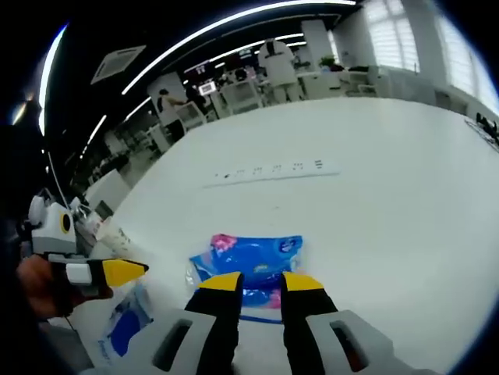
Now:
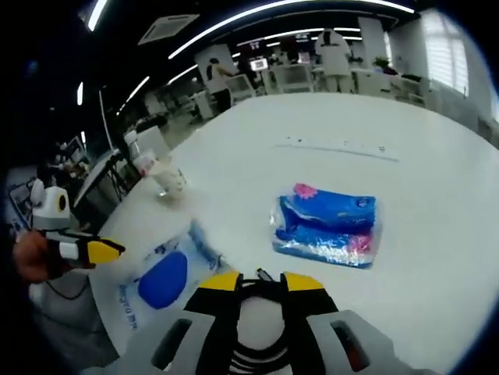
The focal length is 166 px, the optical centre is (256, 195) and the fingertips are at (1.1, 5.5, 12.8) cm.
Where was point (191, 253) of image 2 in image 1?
[138, 313]
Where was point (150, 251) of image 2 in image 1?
[113, 311]
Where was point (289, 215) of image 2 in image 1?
[203, 276]
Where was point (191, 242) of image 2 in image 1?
[136, 304]
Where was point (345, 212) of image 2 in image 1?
[264, 264]
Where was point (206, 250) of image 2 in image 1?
[145, 313]
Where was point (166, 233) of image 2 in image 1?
[120, 293]
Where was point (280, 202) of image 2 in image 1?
[193, 264]
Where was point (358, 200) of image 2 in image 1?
[282, 243]
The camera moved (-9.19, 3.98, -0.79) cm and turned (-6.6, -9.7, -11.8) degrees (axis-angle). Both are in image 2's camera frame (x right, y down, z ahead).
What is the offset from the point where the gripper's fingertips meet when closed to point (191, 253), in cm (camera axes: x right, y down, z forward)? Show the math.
Same point in image 1: (138, 313)
Lens distortion: too large to triangulate
Depth ≈ 21.5 cm
Right of the camera ≈ -9.4 cm
Down from the camera ≈ 8.4 cm
From the fingertips = (right, down, depth) − fingertips = (-9.4, 8.4, 21.5) − (1.1, 5.5, 12.8) = (-10.5, 2.9, 8.7) cm
Would closing now pinch that exact spot? no
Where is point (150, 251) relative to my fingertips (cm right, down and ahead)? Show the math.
Same point in image 1: (113, 311)
Lens distortion: too large to triangulate
Depth ≈ 24.9 cm
Right of the camera ≈ -19.8 cm
Down from the camera ≈ 10.5 cm
From the fingertips = (right, down, depth) − fingertips = (-19.8, 10.5, 24.9) − (1.1, 5.5, 12.8) = (-20.9, 5.0, 12.1) cm
Would closing now pinch that exact spot? no
